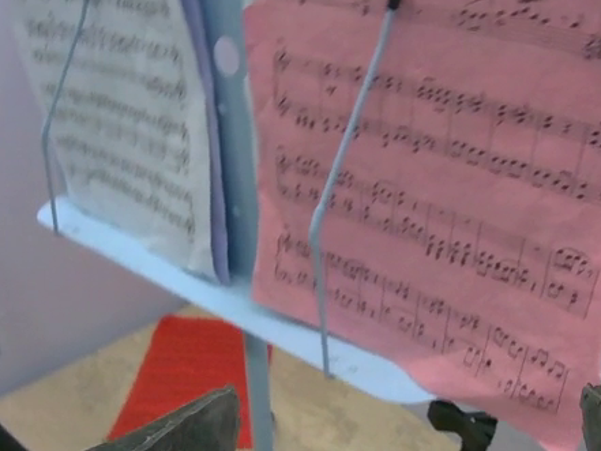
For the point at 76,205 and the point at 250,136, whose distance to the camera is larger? The point at 76,205
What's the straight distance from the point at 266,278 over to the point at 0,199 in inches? 26.6 inches
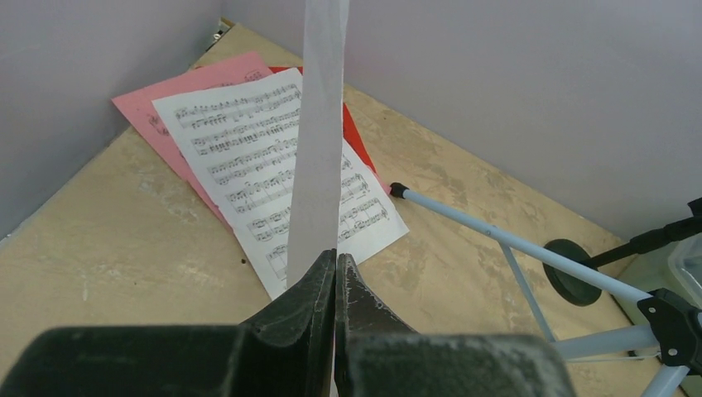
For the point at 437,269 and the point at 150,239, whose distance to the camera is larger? The point at 437,269
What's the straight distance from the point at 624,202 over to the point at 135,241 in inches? 29.2 inches
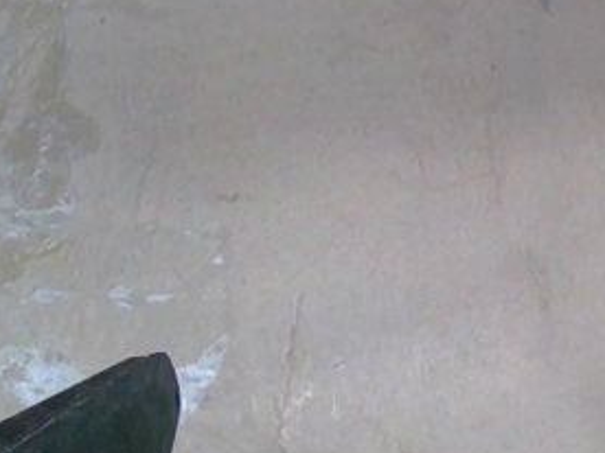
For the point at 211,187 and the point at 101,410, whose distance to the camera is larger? The point at 211,187
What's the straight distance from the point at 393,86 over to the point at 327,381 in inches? 4.1 inches
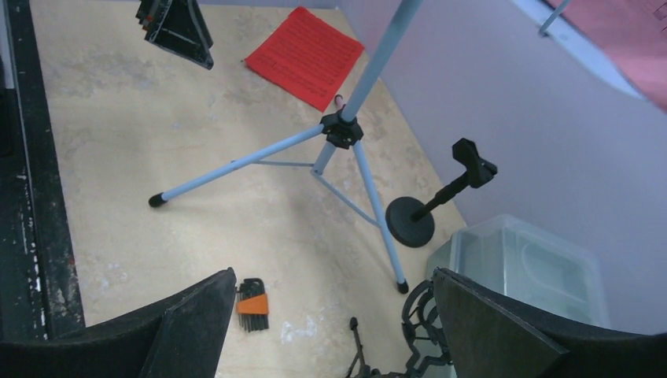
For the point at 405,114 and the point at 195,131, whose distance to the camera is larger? The point at 405,114
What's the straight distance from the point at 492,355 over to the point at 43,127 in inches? 27.8 inches
